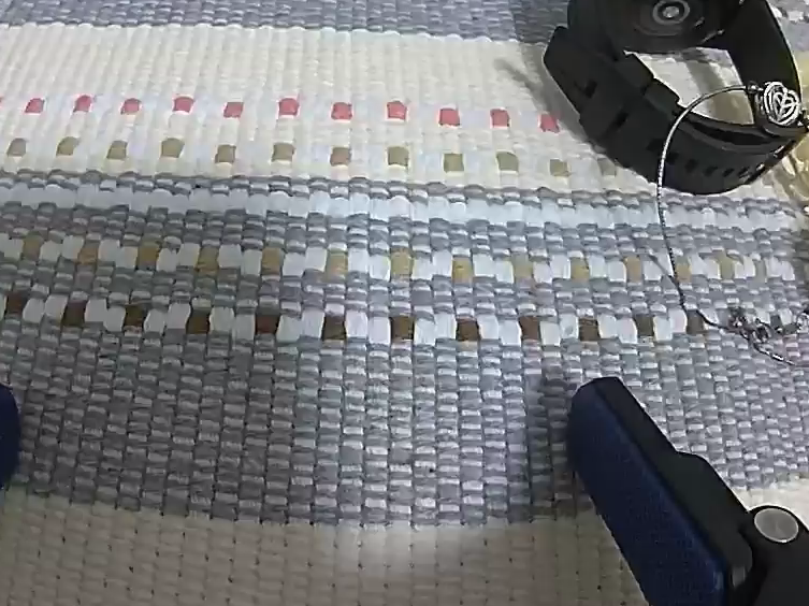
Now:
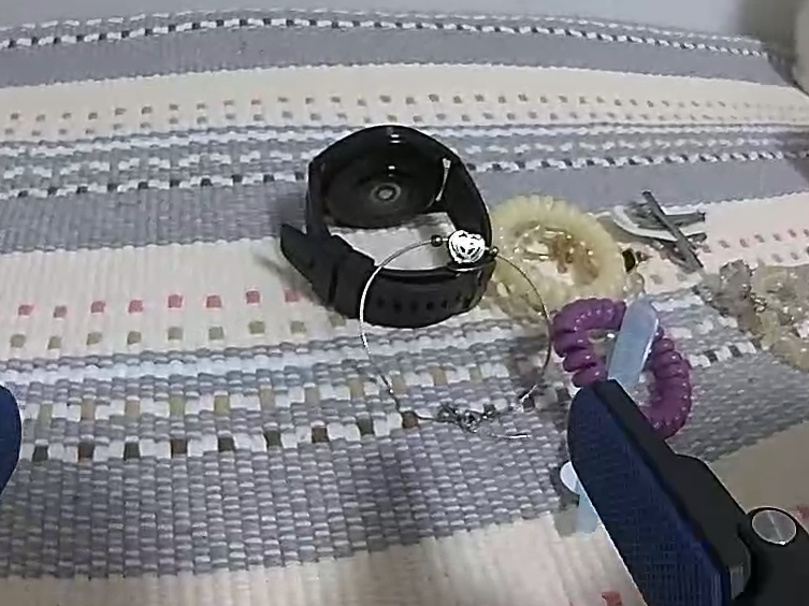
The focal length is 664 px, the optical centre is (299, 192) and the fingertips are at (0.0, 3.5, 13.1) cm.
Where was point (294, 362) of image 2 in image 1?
[556, 218]
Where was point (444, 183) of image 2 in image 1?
[736, 13]
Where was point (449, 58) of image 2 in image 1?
out of view
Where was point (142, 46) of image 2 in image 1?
out of view
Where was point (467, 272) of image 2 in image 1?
[779, 136]
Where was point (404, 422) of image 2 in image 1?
[689, 325]
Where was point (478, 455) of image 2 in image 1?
[763, 382]
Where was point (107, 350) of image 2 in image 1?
[302, 171]
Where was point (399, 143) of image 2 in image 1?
out of view
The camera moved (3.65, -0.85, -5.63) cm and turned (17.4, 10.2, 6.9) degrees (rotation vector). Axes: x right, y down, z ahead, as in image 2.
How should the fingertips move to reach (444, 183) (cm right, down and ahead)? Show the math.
Match in image 1: (736, 13)
Lens distortion: too large to triangulate
Depth ≈ 23.6 cm
Right of the camera = (x - centre x) * depth / focal length = (444 - 299) * 23.6 / 664 = 5.2 cm
Down from the camera = (y - centre y) * depth / focal length = (183 - 192) * 23.6 / 664 = -0.3 cm
From the fingertips = (right, down, depth) - fingertips = (5.2, -0.3, 23.6) - (0.0, 3.5, 13.1) = (5.2, -3.8, 10.5) cm
Between the fingers? no
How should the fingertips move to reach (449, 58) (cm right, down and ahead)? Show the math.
Match in image 1: out of view, so can't triangulate
Depth ≈ 35.7 cm
Right of the camera ≈ 8.3 cm
Down from the camera ≈ -7.4 cm
From the fingertips = (right, down, depth) - fingertips = (8.3, -7.4, 35.7) - (0.0, 3.5, 13.1) = (8.3, -10.9, 22.6) cm
Between the fingers? no
